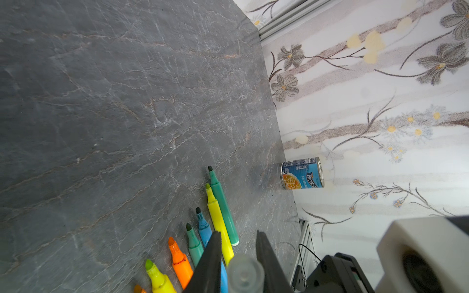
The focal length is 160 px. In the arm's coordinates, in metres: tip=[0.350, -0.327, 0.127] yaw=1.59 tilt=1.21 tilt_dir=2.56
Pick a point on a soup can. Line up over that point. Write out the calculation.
Soup can: at (300, 172)
Spot straight below the gripper: (133, 233)
Error right in the picture ≈ 0.395 m
Error up in the picture ≈ 0.130 m
Picture right, in the arm's axes = (cos(yaw), sin(yaw)) = (cos(1.59), sin(1.59)) = (-0.019, 1.000)
Picture up, in the arm's axes = (-sin(yaw), cos(yaw)) = (-1.000, -0.019)
Move = error right × picture right + error up × picture up = 0.395 × (-0.019, 1.000) + 0.130 × (-1.000, -0.019) = (-0.138, 0.393) m
Goal = tip + move = (0.350, -0.327) + (-0.138, 0.393) = (0.212, 0.066) m
Distance to move = √((-0.138)² + 0.393²) = 0.417 m
Lined up before the move (within 0.02 m)? 0.417 ≥ 0.02, so no
